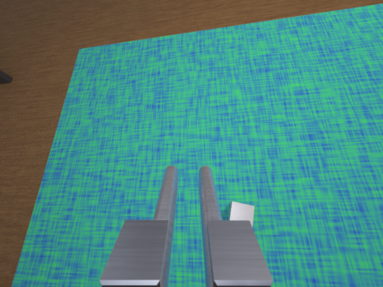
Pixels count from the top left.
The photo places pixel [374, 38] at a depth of forty-five centimetres.
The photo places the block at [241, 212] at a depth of thirty-two centimetres.
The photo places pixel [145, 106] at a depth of forty-eight centimetres.
